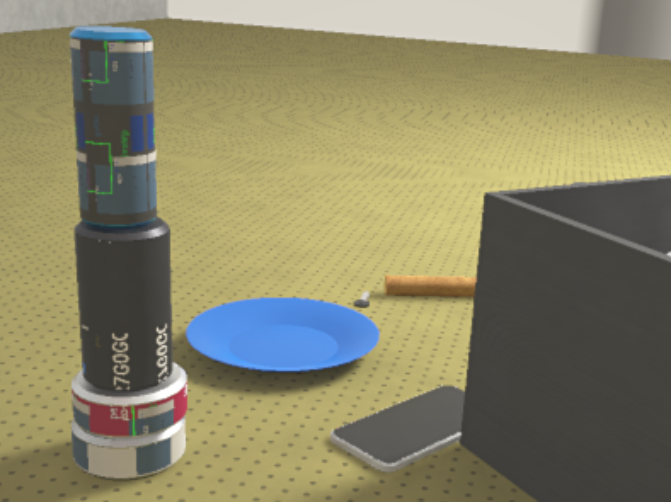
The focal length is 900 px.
In this image, the depth of point [532, 356] is roughly 66 centimetres.
Of the plate located at [283, 334] and the can located at [125, 305], the shallower in depth is the can.
Measured in 3D, the distance from the plate located at [283, 334] to point [571, 497] is 41 centimetres.
Measured in 3D, the distance from the can located at [125, 305] to point [174, 426] is 11 centimetres.
